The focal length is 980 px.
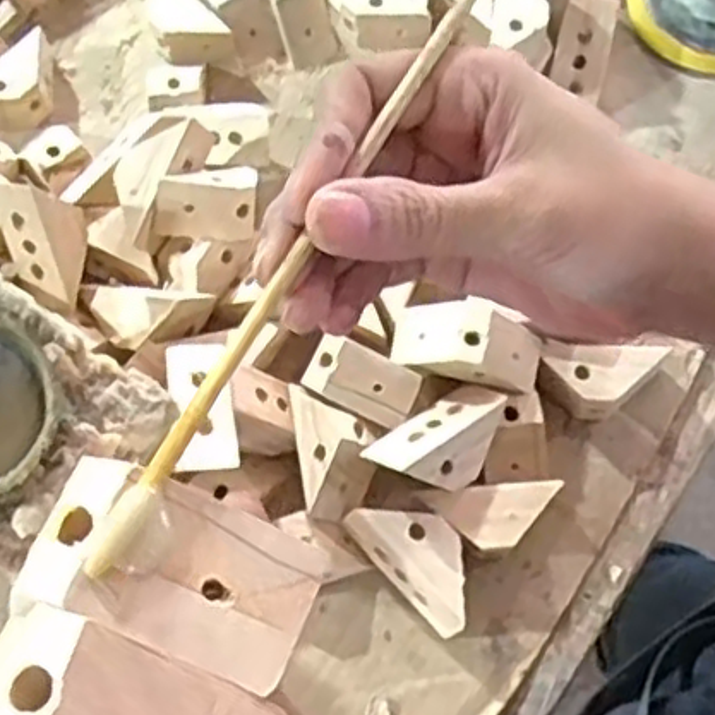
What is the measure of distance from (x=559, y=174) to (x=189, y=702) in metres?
0.159

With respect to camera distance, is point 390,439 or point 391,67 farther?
point 390,439

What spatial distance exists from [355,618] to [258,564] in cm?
35.4

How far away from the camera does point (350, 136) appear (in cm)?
25.3

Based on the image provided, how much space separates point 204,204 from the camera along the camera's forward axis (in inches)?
23.49

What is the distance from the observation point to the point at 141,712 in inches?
7.85

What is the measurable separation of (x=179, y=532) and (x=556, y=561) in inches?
15.57

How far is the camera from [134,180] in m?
0.594

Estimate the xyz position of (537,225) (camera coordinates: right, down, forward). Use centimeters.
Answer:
(4.6, -3.4, 25.5)

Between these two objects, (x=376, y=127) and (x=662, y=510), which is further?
(x=662, y=510)

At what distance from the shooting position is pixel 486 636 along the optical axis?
55.2cm

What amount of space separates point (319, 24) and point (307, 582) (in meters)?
0.562

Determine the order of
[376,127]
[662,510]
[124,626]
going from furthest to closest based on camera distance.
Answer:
1. [662,510]
2. [376,127]
3. [124,626]

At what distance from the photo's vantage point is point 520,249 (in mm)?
258

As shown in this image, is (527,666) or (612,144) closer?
(612,144)

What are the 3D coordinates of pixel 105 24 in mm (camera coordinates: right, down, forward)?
(-191, -252, 737)

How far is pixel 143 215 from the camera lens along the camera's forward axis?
59.7 centimetres

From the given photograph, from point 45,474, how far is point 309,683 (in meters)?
0.195

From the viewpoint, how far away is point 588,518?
0.583 metres

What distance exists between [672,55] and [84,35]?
16.97 inches

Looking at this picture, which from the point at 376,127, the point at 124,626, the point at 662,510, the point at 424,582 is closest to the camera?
the point at 124,626

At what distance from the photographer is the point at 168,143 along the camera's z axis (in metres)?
0.586

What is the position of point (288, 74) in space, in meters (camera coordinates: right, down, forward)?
(-0.049, -0.204, 0.705)
